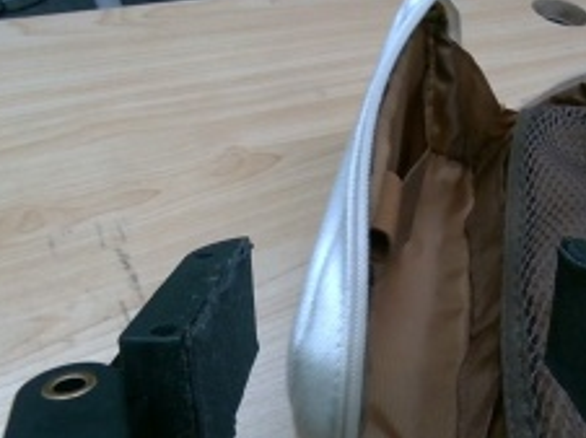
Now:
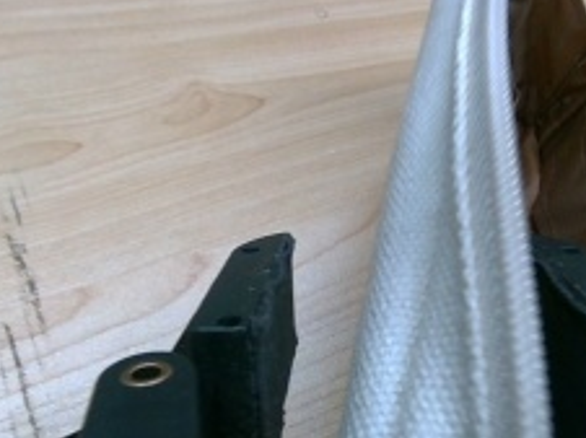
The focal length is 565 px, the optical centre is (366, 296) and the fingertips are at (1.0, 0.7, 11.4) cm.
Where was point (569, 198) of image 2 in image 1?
[486, 210]
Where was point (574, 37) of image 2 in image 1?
[485, 105]
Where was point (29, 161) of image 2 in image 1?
[127, 203]
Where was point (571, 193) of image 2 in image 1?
[487, 207]
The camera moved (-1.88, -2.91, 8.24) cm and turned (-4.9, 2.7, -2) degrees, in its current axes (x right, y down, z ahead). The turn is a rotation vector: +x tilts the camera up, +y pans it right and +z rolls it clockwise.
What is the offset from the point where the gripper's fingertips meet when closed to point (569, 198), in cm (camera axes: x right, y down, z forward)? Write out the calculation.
Same point in image 1: (486, 210)
Lens distortion: small
Without the rotation = (486, 210) rotated by (4.9, -2.7, 2) degrees = (464, 165)
Shift in x = 464 - 569 = -105 px
Pixels from centre = 464 - 366 = 98 px
Depth = (focal length * move right - pixels from centre * move ahead) / shift = (565 * (-1.88) - 98 * 8.24) / (-105) = (-1062.2 - 807.52) / (-105) = -1869.72 / (-105) = 17.8 cm
Right of the camera = (x - centre x) * depth / focal length = (569 - 366) * 17.8 / 565 = 6.4 cm
Down from the camera = (y - centre y) * depth / focal length = (198 - 296) * 17.8 / 565 = -3.1 cm
From the fingertips = (right, down, depth) - fingertips = (6.4, -3.1, 17.8) - (1.0, 0.7, 11.4) = (5.4, -3.8, 6.4) cm
Between the fingers? no
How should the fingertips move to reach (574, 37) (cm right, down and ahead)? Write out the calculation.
Same point in image 1: (485, 105)
Lens distortion: small
Without the rotation = (485, 105) rotated by (4.9, -2.7, 2) degrees = (468, 55)
Shift in x = 468 - 574 = -106 px
Pixels from centre = 468 - 366 = 102 px
Depth = (focal length * move right - pixels from centre * move ahead) / shift = (565 * (-1.88) - 102 * 8.24) / (-106) = (-1062.2 - 840.48) / (-106) = -1902.68 / (-106) = 17.9 cm
Right of the camera = (x - centre x) * depth / focal length = (574 - 366) * 17.9 / 565 = 6.6 cm
Down from the camera = (y - centre y) * depth / focal length = (37 - 296) * 17.9 / 565 = -8.2 cm
From the fingertips = (right, down, depth) - fingertips = (6.6, -8.2, 17.9) - (1.0, 0.7, 11.4) = (5.6, -8.9, 6.5) cm
Between the fingers? no
